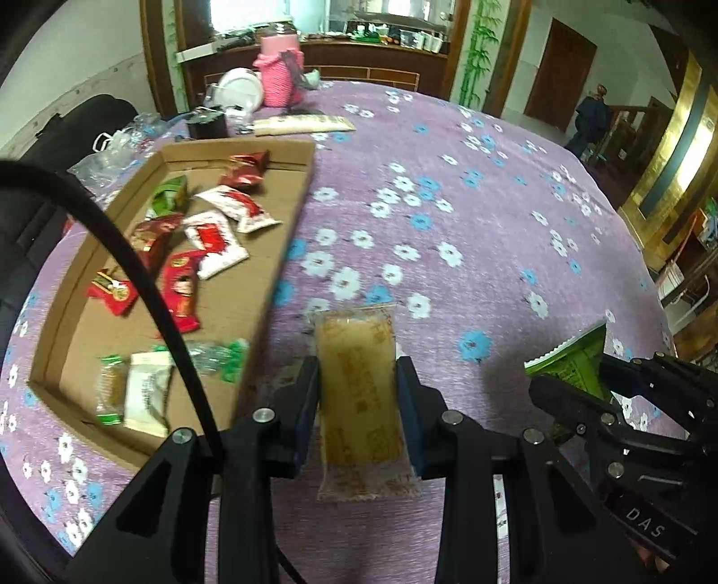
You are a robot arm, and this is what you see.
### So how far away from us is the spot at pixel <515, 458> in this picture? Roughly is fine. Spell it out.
six centimetres

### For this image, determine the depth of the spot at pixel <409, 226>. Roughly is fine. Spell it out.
twenty-five centimetres

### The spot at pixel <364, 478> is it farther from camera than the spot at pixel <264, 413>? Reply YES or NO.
YES

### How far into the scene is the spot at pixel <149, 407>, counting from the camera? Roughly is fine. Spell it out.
twelve centimetres

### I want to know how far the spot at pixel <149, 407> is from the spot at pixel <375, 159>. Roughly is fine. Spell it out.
thirty-three centimetres

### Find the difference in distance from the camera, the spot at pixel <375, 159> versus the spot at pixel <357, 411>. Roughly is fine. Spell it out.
twenty centimetres

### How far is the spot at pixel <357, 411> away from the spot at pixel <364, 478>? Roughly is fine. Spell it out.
three centimetres

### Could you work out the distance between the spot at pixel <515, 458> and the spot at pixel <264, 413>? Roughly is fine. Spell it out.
eight centimetres

